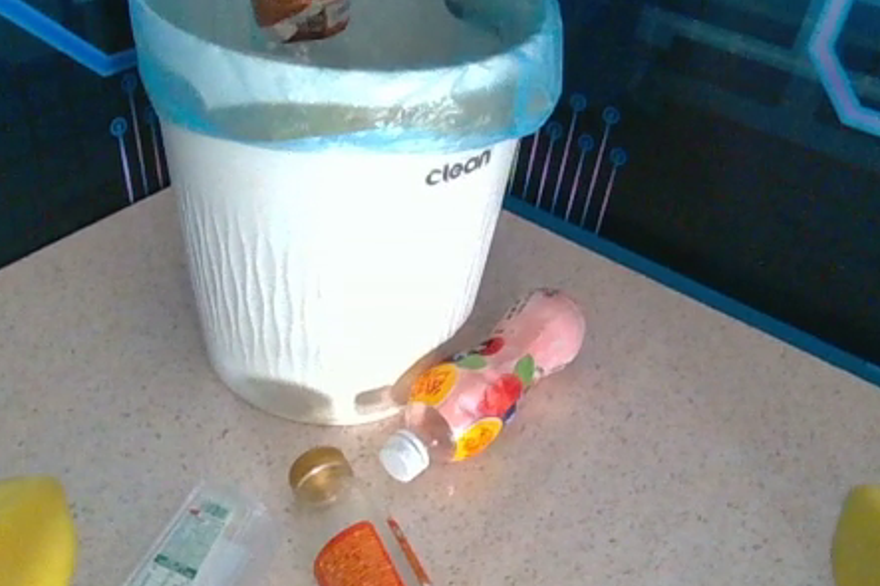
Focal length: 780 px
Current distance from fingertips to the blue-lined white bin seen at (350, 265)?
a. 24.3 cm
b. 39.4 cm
b.

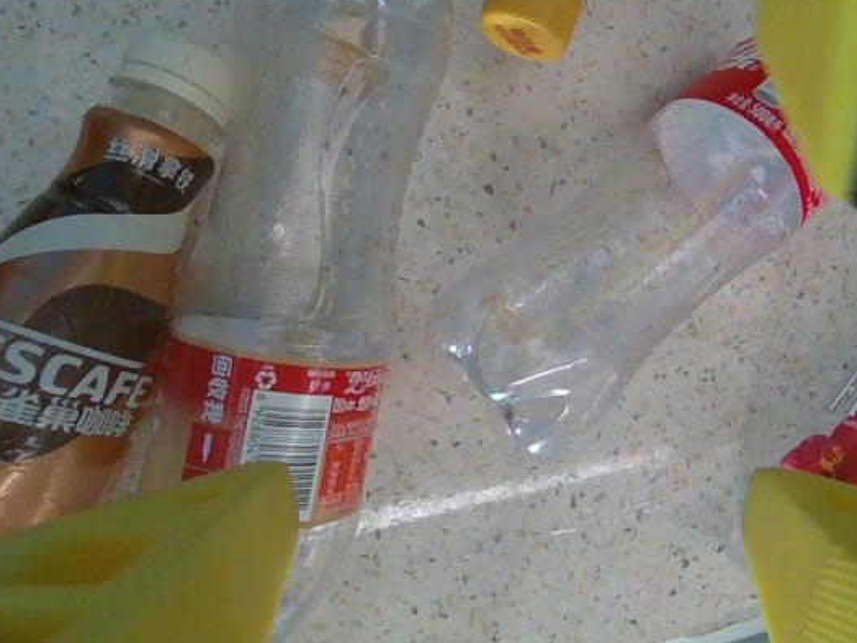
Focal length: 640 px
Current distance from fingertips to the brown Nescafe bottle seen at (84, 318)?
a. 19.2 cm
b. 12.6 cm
b.

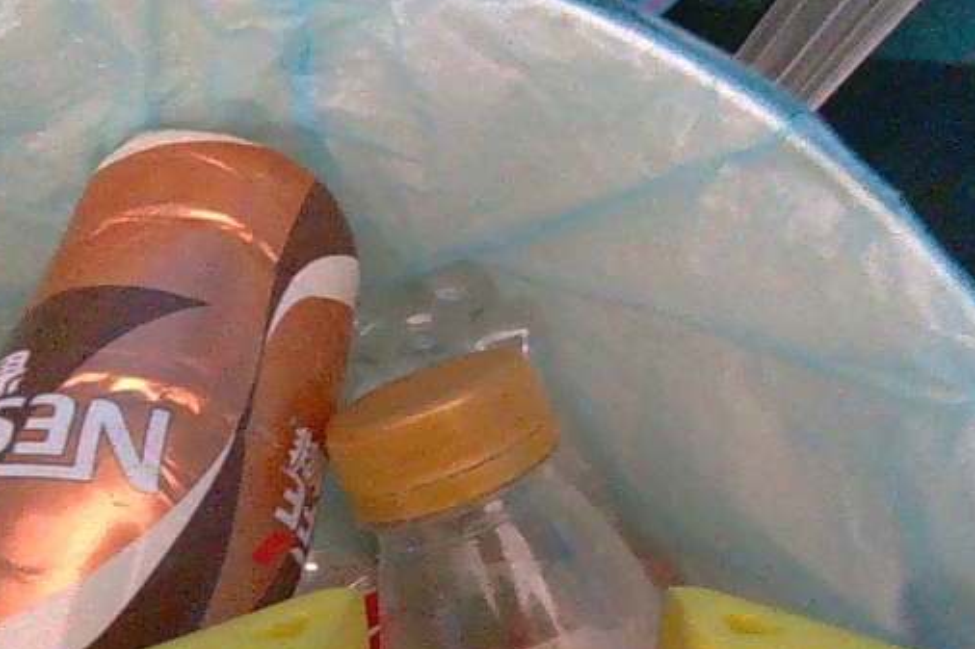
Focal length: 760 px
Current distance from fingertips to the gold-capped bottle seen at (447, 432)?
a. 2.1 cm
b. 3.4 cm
b.

